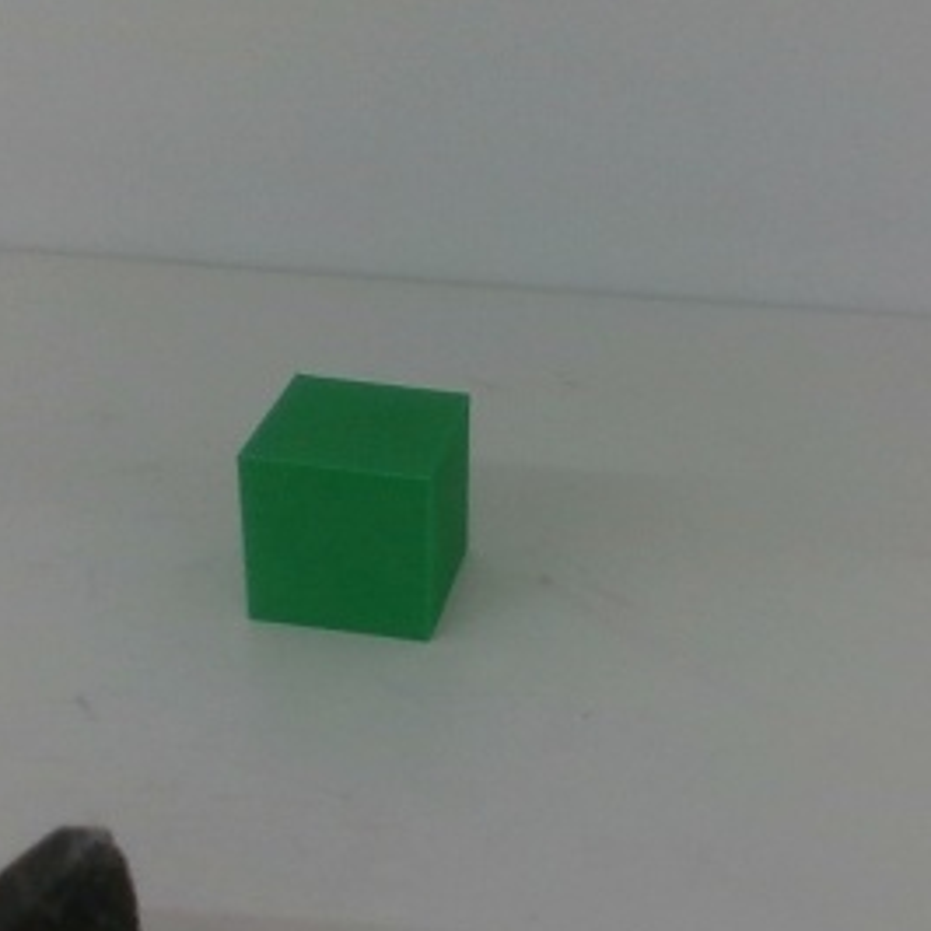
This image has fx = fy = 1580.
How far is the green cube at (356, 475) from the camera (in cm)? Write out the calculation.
Physical size ≈ 6.7 cm
Edge pixels: (338, 628), (367, 384)
Size in the image = √((367 − 338)² + (628 − 384)²) = 246 px
Depth = focal length × physical size ÷ size in the image = 1580 × 6.7 ÷ 246 = 43.0 cm
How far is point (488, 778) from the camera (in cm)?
36.9
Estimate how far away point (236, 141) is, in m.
0.618
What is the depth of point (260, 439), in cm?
40.8
